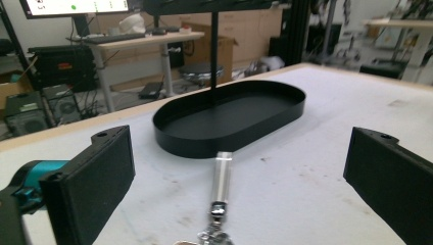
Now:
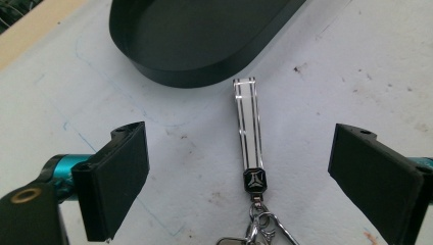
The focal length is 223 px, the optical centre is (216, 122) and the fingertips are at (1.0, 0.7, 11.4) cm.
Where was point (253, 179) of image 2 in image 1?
[217, 208]
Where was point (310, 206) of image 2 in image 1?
[259, 238]
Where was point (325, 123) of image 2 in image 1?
[278, 189]
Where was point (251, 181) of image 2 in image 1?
[215, 209]
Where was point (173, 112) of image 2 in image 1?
[172, 168]
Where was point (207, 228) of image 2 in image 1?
[170, 240]
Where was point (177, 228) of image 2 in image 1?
[145, 236]
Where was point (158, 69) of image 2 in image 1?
[172, 136]
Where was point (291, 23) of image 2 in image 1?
[263, 139]
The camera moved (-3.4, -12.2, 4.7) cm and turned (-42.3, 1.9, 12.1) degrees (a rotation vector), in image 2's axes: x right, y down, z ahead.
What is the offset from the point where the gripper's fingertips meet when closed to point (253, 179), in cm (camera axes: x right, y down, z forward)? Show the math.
Same point in image 1: (217, 208)
Lens distortion: small
Without the rotation = (217, 208) rotated by (42.3, -1.9, -12.1) degrees = (209, 35)
Disparity in y = 35 - 179 = -144 px
Pixels from centre = 35 - 122 = -87 px
Depth = (focal length * move down - pixels from centre * move ahead) / disparity = (223 * (-12.2) - (-87) * 4.7) / (-144) = (-2720.6 - (-408.9)) / (-144) = -2311.7 / (-144) = 16.1 cm
Right of the camera = (x - centre x) * depth / focal length = (253 - 216) * 16.1 / 223 = 2.7 cm
Down from the camera = (y - centre y) * depth / focal length = (179 - 122) * 16.1 / 223 = 4.1 cm
From the fingertips = (right, down, depth) - fingertips = (2.7, 4.1, 16.1) - (1.0, 0.7, 11.4) = (1.7, 3.4, 4.7) cm
Between the fingers? no
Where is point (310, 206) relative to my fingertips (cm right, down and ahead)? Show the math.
Same point in image 1: (259, 238)
Lens distortion: small
Without the rotation = (259, 238) rotated by (42.3, -1.9, -12.1) degrees = (253, 54)
Disparity in y = 54 - 206 = -152 px
Pixels from centre = 54 - 122 = -68 px
Depth = (focal length * move down - pixels from centre * move ahead) / disparity = (223 * (-12.2) - (-68) * 4.7) / (-152) = (-2720.6 - (-319.6)) / (-152) = -2401 / (-152) = 15.8 cm
Right of the camera = (x - centre x) * depth / focal length = (310 - 216) * 15.8 / 223 = 6.7 cm
Down from the camera = (y - centre y) * depth / focal length = (206 - 122) * 15.8 / 223 = 6.0 cm
From the fingertips = (right, down, depth) - fingertips = (6.7, 6.0, 15.8) - (1.0, 0.7, 11.4) = (5.7, 5.3, 4.4) cm
Between the fingers? no
